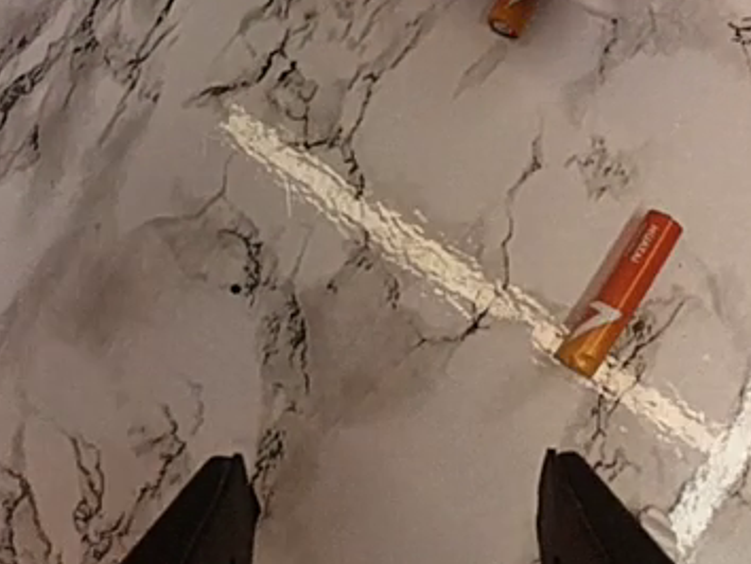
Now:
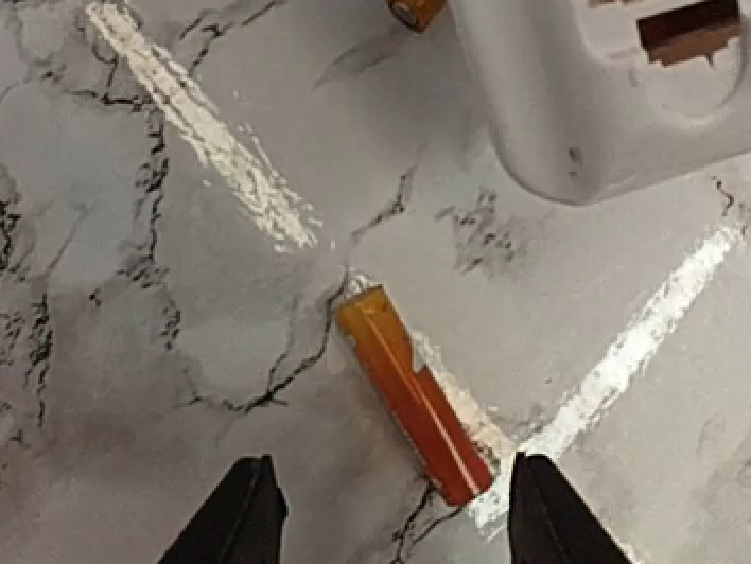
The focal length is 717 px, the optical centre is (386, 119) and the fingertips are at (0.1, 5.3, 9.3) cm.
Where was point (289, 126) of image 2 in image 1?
[443, 129]
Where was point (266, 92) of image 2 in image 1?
[420, 110]
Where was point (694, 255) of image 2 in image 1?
out of view
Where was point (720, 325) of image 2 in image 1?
out of view
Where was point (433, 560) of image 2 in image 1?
[626, 428]
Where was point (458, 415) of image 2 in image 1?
[617, 306]
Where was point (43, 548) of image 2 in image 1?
[324, 489]
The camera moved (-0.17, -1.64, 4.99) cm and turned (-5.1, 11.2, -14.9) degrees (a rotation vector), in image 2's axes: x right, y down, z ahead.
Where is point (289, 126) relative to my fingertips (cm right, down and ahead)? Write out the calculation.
Match in image 1: (443, 129)
Lens distortion: small
Without the rotation = (443, 129) rotated by (5.1, -11.2, 14.9) degrees = (308, 62)
Disparity in y = 62 - 126 = -64 px
Pixels from centre = 62 - 119 = -57 px
Depth = (focal length · move down - pixels from centre · move ahead) / disparity = (717 · (-1.64) - (-57) · 4.99) / (-64) = (-1175.88 - (-284.43)) / (-64) = -891.45 / (-64) = 13.9 cm
Right of the camera = (x - centre x) · depth / focal length = (289 - 386) · 13.9 / 717 = -1.9 cm
Down from the camera = (y - centre y) · depth / focal length = (126 - 119) · 13.9 / 717 = 0.1 cm
Offset = (right, down, depth) - fingertips = (-1.9, 0.1, 13.9) - (0.1, 5.3, 9.3) = (-2.0, -5.2, 4.6) cm
Between the fingers? no
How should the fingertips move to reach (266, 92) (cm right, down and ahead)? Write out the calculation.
Match in image 1: (420, 110)
Lens distortion: small
Without the rotation = (420, 110) rotated by (5.1, -11.2, 14.9) degrees = (290, 37)
Disparity in y = 37 - 92 = -55 px
Pixels from centre = 37 - 119 = -82 px
Depth = (focal length · move down - pixels from centre · move ahead) / disparity = (717 · (-1.64) - (-82) · 4.99) / (-55) = (-1175.88 - (-409.18)) / (-55) = -766.7 / (-55) = 13.9 cm
Right of the camera = (x - centre x) · depth / focal length = (266 - 386) · 13.9 / 717 = -2.3 cm
Down from the camera = (y - centre y) · depth / focal length = (92 - 119) · 13.9 / 717 = -0.5 cm
Offset = (right, down, depth) - fingertips = (-2.3, -0.5, 13.9) - (0.1, 5.3, 9.3) = (-2.4, -5.8, 4.6) cm
Between the fingers? no
